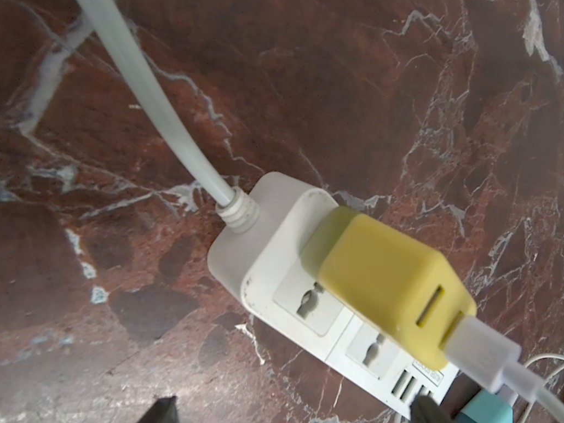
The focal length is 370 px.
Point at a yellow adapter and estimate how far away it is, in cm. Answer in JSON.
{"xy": [392, 278], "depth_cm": 10.3}
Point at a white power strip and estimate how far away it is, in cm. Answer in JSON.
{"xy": [253, 259], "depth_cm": 12.5}
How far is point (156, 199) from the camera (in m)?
0.133
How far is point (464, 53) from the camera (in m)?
0.204
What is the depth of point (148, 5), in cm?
11.9
